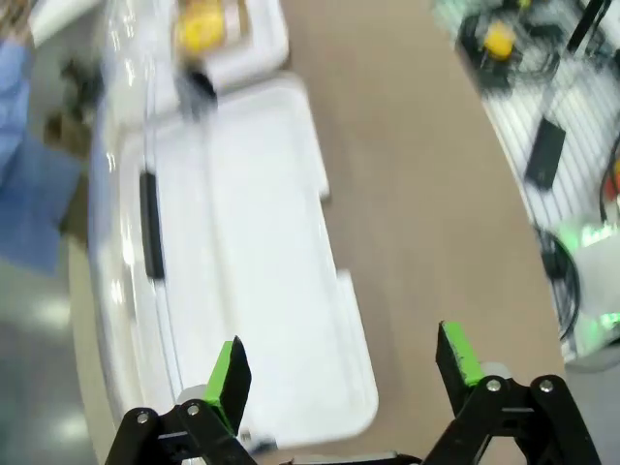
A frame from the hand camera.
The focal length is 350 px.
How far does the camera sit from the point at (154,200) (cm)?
It's roughly 26.4 centimetres from the lens.
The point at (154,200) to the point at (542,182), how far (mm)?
~610 millimetres
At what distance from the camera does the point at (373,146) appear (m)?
Roughly 0.455 metres from the viewpoint.
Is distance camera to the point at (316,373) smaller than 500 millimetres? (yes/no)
Yes
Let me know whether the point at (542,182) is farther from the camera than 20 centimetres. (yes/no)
Yes
